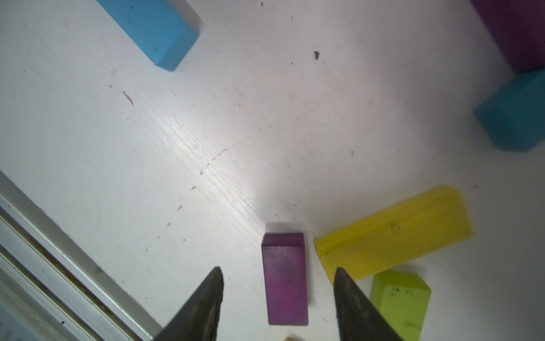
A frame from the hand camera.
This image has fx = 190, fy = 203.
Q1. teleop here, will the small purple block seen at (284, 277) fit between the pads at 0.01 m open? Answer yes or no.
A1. No.

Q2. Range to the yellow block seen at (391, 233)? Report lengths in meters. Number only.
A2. 0.117

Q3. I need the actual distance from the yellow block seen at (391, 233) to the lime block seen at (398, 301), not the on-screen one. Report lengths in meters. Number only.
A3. 0.047

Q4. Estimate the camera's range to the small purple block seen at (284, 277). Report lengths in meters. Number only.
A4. 0.128

